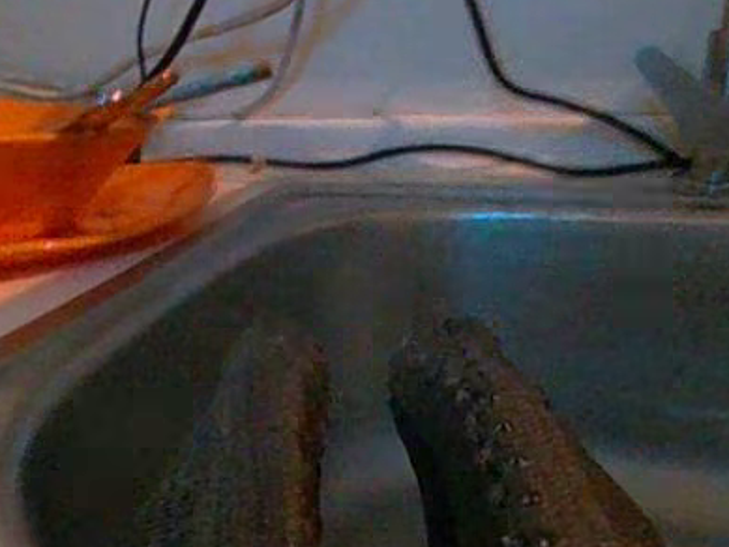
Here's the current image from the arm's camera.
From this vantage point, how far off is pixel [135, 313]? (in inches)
Around 12 inches.
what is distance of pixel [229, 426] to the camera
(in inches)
3 inches from the camera.
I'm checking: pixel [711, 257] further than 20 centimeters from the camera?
yes
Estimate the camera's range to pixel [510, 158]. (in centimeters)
Maybe 50 centimeters.
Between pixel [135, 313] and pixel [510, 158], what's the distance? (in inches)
About 11 inches apart.
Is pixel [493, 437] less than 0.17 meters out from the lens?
yes
